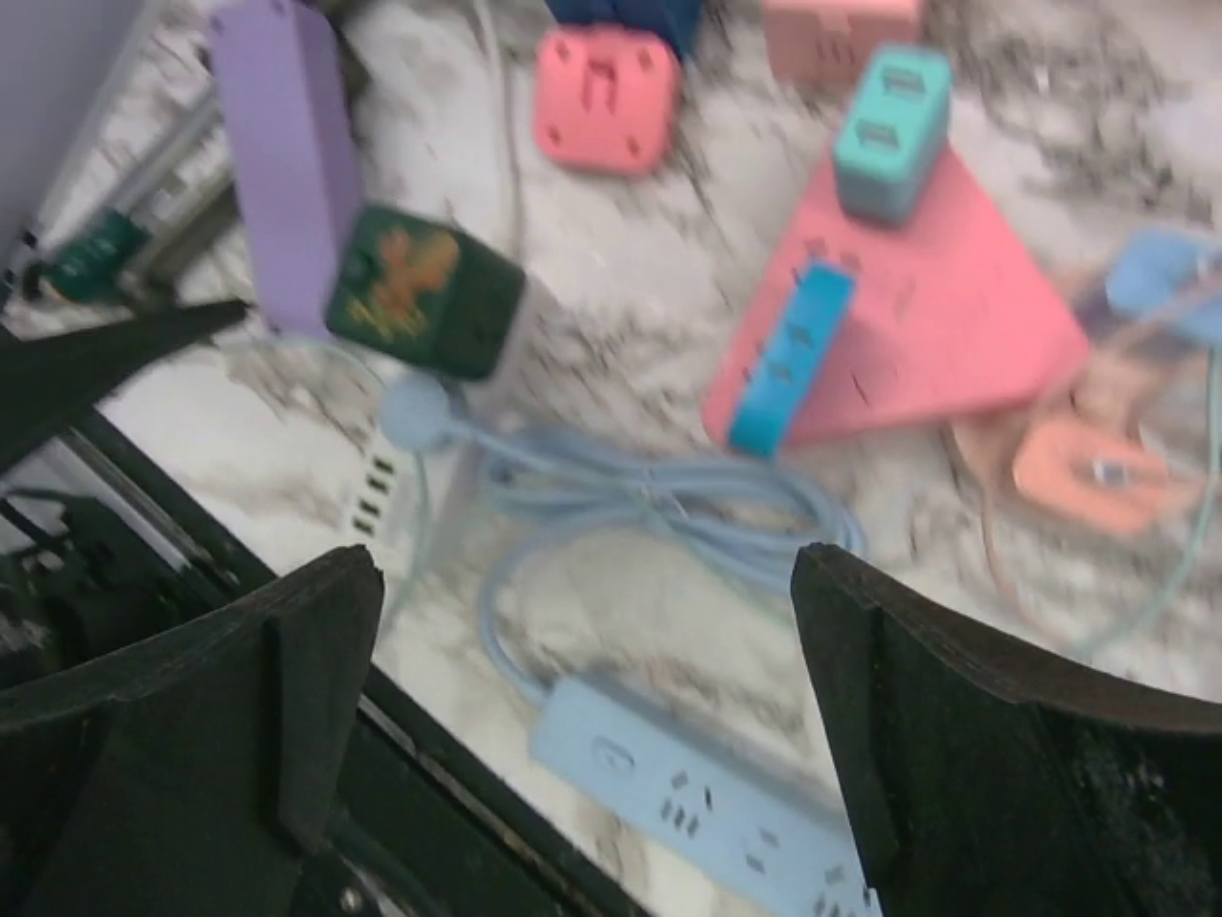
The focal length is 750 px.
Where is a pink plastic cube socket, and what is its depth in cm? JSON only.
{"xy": [608, 81], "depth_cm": 33.6}
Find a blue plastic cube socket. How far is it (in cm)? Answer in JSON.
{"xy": [892, 134], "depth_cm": 23.3}
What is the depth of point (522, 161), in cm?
38.0
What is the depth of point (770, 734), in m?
0.333
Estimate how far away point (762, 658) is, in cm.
33.6
